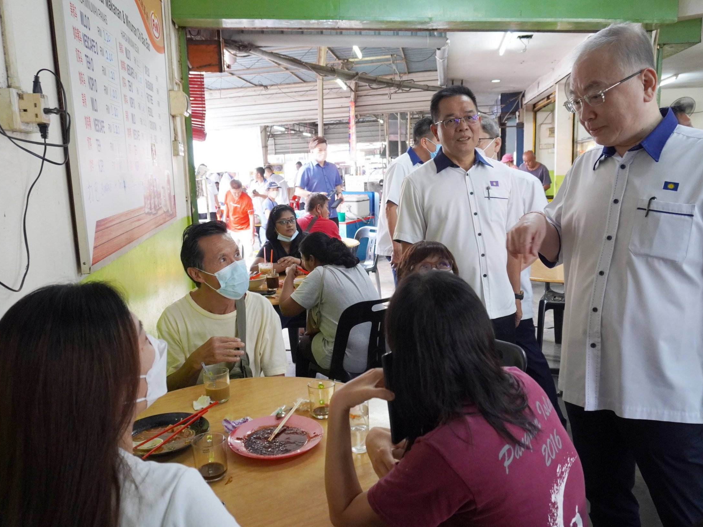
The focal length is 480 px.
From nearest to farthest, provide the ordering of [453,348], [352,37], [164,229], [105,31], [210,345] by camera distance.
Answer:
[453,348] → [210,345] → [105,31] → [164,229] → [352,37]

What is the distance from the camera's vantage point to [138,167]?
260cm

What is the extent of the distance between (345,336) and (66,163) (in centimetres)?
156

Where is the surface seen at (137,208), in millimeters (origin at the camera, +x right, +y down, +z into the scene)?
(-1107, -286, 2562)

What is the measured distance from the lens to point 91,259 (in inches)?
74.6

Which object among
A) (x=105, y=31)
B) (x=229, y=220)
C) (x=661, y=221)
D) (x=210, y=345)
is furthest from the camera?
(x=229, y=220)

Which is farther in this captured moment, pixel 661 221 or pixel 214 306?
pixel 214 306

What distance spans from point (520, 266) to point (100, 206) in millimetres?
2027

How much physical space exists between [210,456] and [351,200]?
26.4 ft

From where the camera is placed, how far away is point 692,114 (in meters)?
10.5

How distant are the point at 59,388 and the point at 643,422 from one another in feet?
4.90

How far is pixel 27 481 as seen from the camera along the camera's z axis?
736 millimetres

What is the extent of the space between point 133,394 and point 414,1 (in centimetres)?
380

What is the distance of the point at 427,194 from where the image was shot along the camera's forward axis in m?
2.50

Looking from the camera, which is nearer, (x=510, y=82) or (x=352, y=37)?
(x=352, y=37)

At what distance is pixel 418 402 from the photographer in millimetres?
1022

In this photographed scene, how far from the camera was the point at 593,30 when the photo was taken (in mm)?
4081

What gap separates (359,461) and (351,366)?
1449 millimetres

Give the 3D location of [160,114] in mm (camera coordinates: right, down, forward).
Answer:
(-1251, -981, 3238)

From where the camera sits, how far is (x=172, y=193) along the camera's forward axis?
11.7ft

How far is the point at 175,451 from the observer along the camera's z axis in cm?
136

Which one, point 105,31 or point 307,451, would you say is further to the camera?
point 105,31

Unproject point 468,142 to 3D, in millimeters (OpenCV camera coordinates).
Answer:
(602, -621, 2458)
